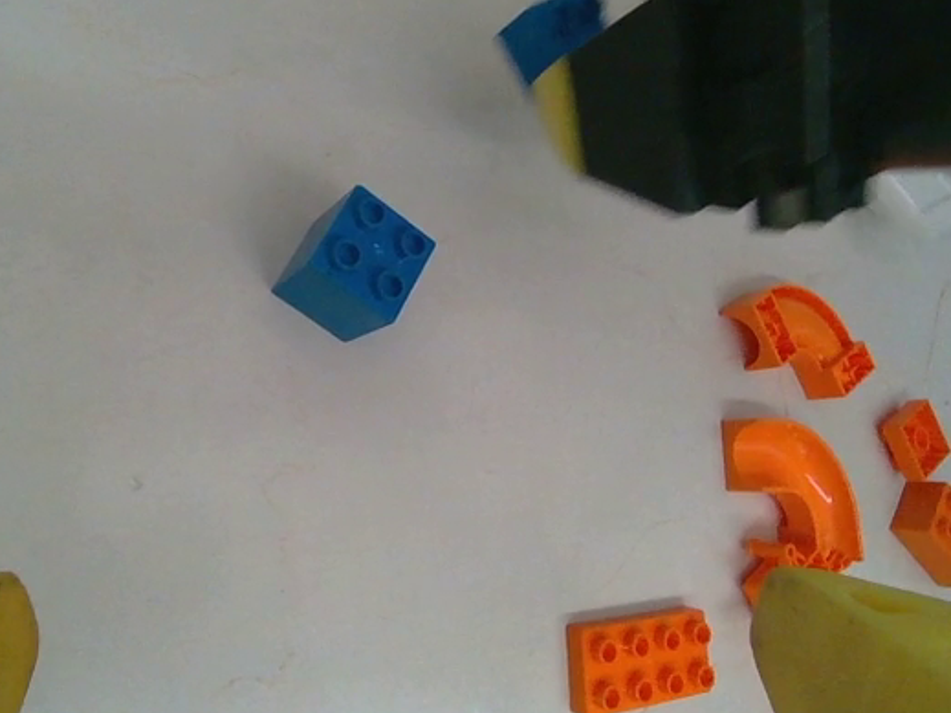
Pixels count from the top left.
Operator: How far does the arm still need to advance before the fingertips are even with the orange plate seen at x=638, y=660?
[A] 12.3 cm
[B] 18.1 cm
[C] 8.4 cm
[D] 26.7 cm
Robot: A
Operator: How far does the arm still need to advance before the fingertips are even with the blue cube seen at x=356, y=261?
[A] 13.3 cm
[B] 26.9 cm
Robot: A
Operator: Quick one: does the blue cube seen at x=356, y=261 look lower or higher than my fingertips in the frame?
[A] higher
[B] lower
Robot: A
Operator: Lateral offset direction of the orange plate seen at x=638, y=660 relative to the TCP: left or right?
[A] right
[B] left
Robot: A
